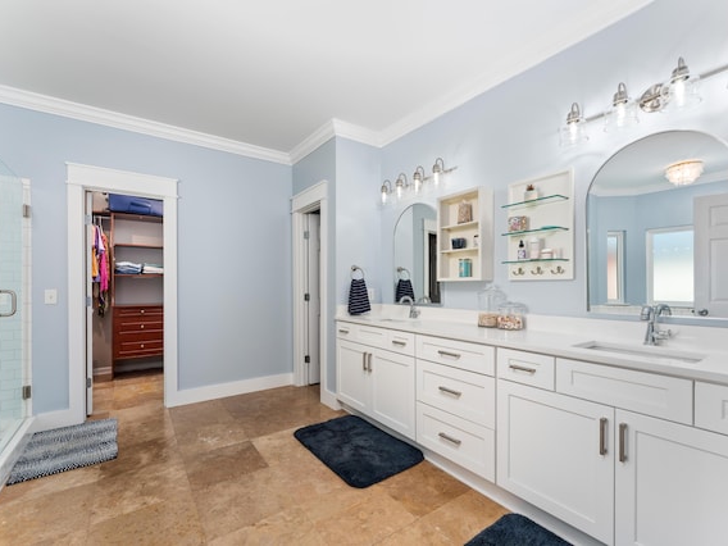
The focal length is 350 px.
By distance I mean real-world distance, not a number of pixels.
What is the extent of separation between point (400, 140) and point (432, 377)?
225 cm

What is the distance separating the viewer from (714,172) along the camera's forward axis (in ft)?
5.21

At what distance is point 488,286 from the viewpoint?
254 centimetres

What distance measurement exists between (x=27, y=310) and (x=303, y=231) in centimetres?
249

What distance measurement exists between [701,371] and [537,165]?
1.47m

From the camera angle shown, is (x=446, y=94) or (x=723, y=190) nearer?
(x=723, y=190)

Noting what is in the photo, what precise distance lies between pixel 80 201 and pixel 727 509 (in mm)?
4342

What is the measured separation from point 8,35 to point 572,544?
4.18 m

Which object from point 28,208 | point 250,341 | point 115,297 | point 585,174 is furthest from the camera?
point 115,297

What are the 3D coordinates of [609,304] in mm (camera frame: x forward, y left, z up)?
(1913, -1343, -172)

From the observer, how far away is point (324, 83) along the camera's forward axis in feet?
8.82

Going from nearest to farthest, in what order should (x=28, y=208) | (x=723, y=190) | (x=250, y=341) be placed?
1. (x=723, y=190)
2. (x=28, y=208)
3. (x=250, y=341)

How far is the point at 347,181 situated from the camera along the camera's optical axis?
3374 mm

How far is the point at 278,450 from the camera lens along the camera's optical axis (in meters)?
2.51

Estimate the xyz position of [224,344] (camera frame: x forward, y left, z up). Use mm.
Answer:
(3697, 1487, -759)

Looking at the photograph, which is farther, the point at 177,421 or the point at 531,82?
the point at 177,421

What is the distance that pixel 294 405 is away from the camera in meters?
3.40

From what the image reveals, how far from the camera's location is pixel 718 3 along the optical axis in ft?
5.16

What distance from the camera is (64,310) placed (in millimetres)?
2938

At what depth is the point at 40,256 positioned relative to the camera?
9.37ft

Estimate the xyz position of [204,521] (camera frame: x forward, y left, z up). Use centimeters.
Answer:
(177, 82, -127)

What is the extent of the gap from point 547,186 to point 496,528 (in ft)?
6.32

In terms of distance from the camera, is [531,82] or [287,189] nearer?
[531,82]
